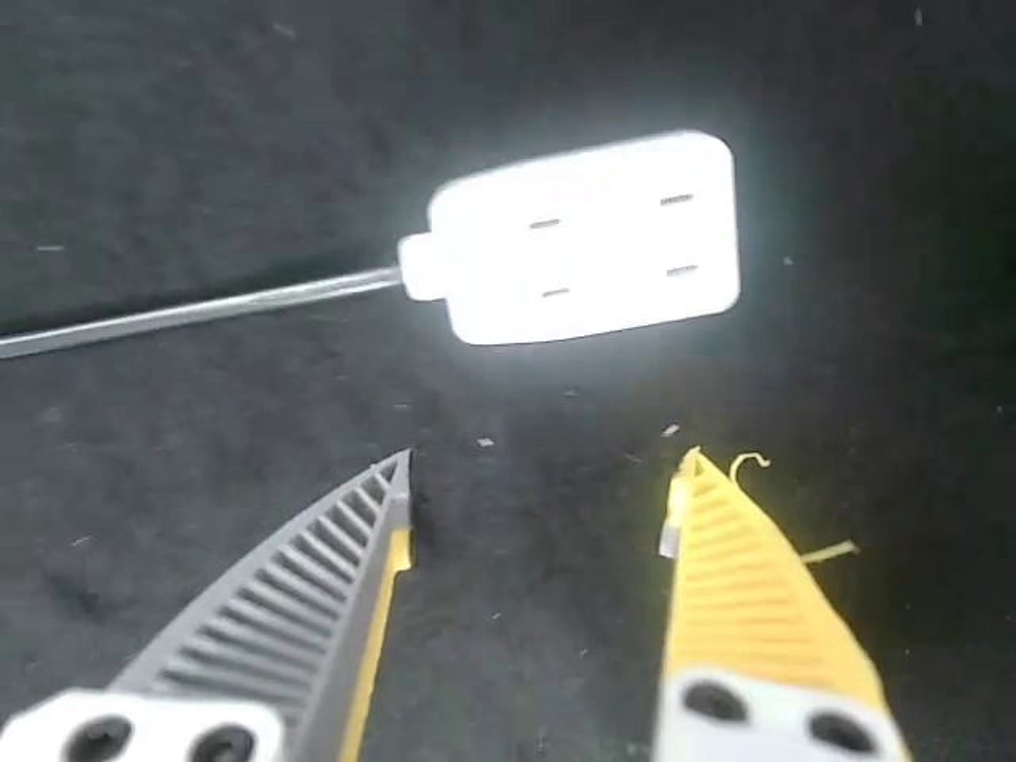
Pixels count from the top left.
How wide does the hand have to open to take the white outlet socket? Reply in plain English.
Side to side, the width of the white outlet socket is about 0.03 m.

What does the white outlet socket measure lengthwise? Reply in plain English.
Physically, the white outlet socket is about 0.06 m in length.

